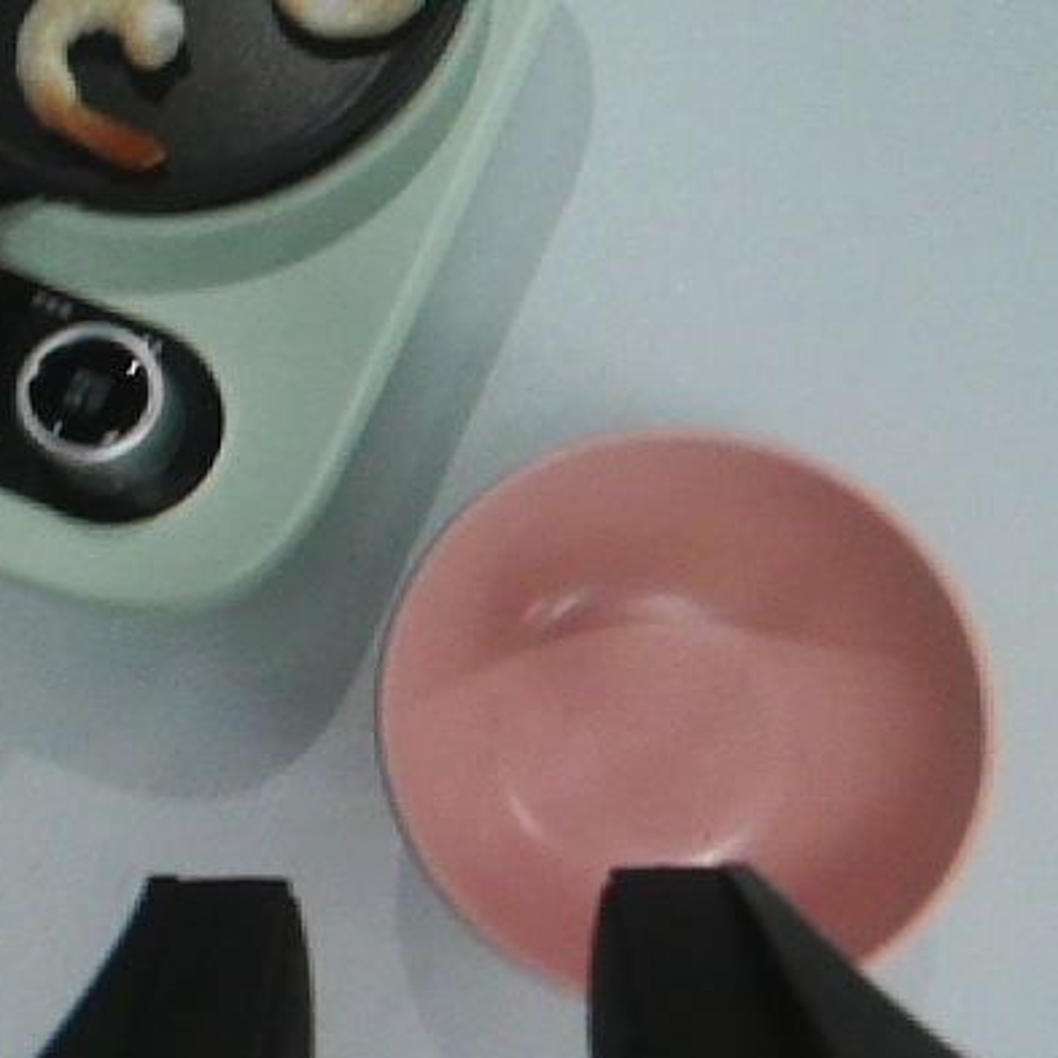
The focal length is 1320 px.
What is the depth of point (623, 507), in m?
0.31
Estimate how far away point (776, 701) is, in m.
0.33
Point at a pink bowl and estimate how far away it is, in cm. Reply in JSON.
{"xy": [677, 652], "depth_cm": 33.2}
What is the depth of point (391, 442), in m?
0.37
